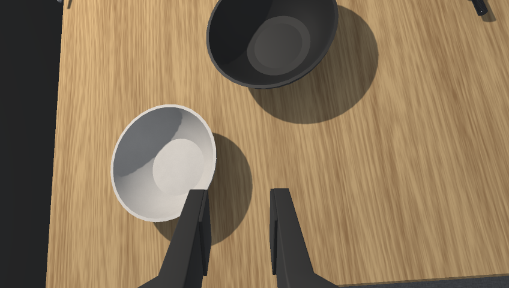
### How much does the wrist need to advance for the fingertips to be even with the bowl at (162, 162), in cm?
21.8 cm or so.

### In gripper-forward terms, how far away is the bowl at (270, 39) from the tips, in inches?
About 10.5 in, forward only.

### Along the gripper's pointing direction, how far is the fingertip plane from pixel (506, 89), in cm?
It's 16.8 cm.

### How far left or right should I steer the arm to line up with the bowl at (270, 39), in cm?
Estimate: 2.8 cm right.

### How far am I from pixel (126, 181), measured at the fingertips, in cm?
About 25.1 cm from pixel (126, 181).

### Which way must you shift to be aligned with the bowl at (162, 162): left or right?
The answer is left.

